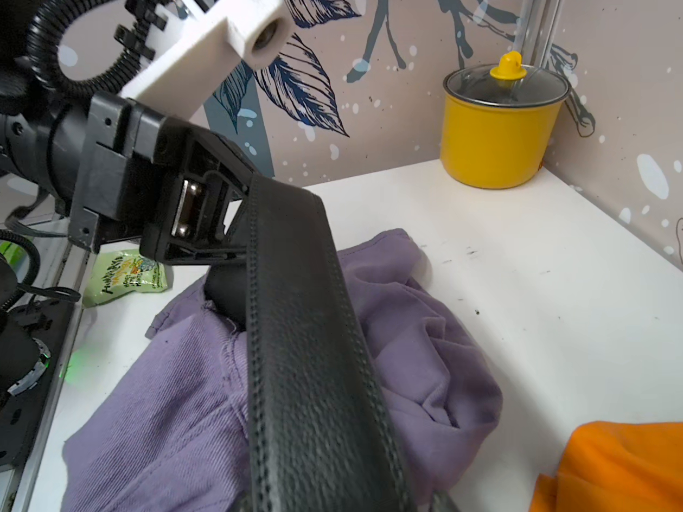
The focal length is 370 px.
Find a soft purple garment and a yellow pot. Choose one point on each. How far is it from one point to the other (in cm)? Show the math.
Soft purple garment: pixel (155, 458), depth ≈ 17.5 cm
Yellow pot: pixel (505, 98), depth ≈ 49.1 cm
Difference in the image plane ≈ 44.7 cm
Depth difference = 49.1 - 17.5 = 31.6 cm
Distance = sqrt(difference in the image plane^2 + depth difference^2) = sqrt(44.7^2 + 31.6^2) = 54.7 cm
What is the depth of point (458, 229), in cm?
51.0
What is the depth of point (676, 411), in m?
0.324
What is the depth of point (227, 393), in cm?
18.8
